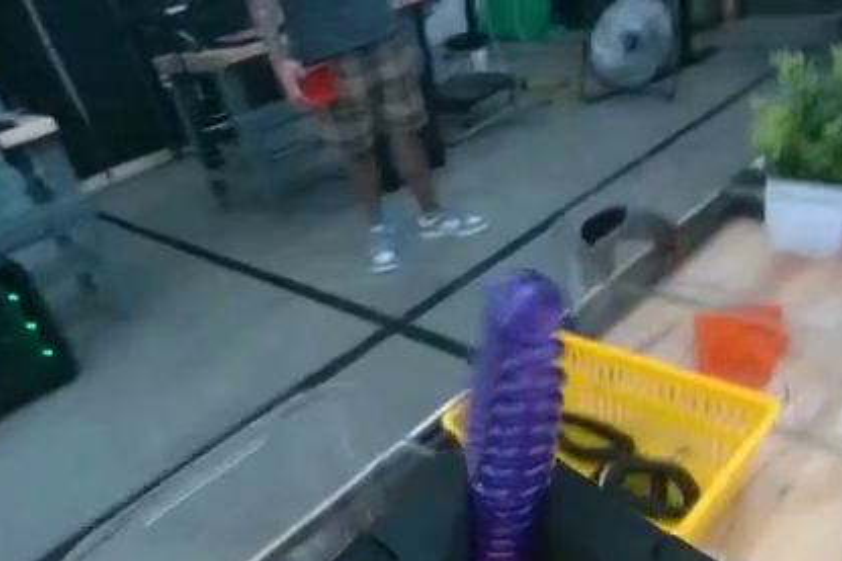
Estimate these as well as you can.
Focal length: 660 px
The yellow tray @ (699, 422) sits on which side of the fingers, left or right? I'm going with right.
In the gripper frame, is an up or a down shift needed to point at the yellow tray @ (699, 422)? Go down.
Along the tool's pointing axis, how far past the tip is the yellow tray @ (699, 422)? About 25.2cm along the axis.
